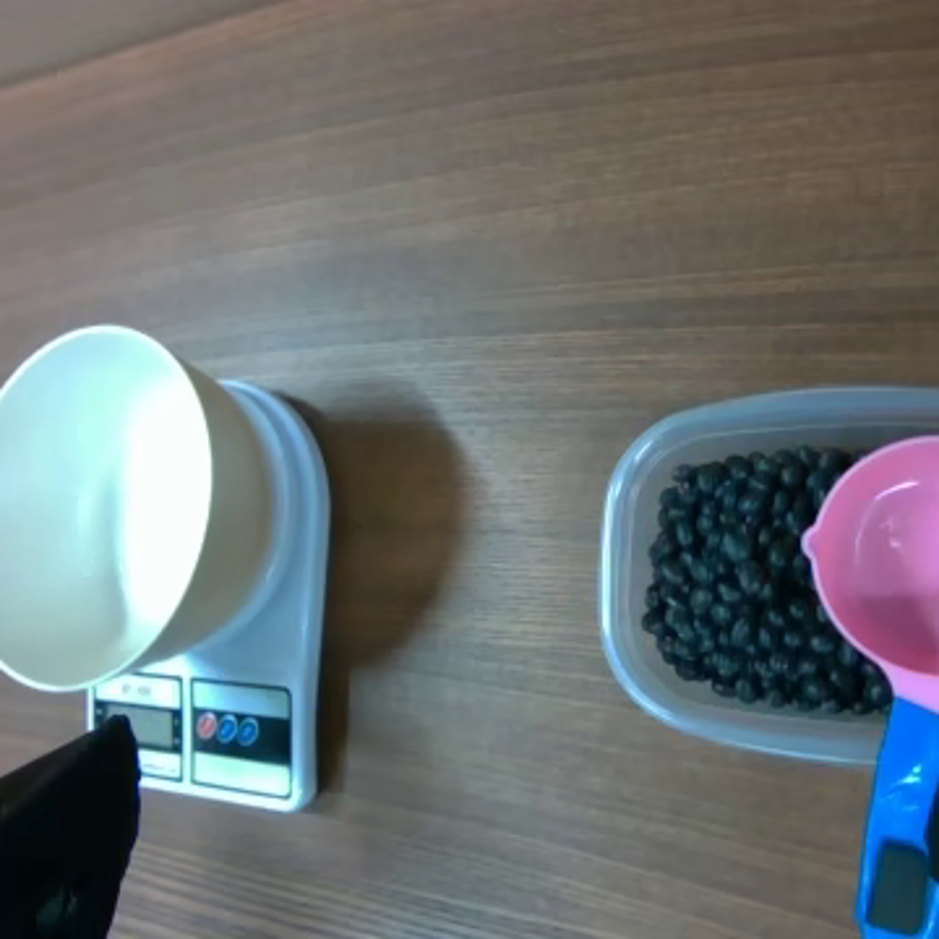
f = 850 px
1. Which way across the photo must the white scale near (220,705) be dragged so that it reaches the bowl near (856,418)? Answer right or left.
right
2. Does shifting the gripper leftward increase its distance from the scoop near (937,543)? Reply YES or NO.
YES
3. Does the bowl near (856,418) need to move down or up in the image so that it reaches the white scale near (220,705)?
down
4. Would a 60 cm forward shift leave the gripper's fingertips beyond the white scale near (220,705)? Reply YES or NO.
YES
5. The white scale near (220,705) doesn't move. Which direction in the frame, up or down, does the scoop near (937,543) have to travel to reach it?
down
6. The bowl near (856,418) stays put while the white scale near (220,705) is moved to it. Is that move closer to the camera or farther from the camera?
closer
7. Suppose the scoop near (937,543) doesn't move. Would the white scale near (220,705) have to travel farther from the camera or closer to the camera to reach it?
closer
